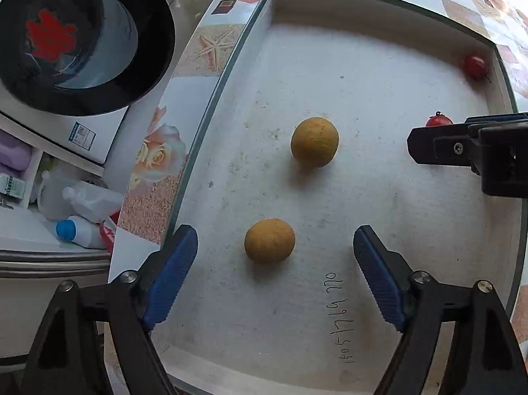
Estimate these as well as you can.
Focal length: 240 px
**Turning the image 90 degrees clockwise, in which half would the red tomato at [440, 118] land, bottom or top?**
bottom

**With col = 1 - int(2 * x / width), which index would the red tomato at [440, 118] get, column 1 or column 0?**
column 0

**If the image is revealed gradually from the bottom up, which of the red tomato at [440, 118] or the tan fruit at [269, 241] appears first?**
the tan fruit

